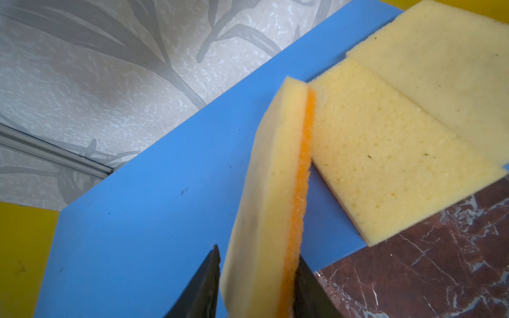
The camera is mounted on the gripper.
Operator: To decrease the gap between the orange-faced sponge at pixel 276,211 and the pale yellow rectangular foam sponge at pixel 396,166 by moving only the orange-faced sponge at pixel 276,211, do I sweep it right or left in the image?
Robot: right
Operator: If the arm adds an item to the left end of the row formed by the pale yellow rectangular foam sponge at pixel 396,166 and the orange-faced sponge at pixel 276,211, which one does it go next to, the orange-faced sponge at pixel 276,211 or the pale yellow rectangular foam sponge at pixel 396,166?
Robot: the orange-faced sponge
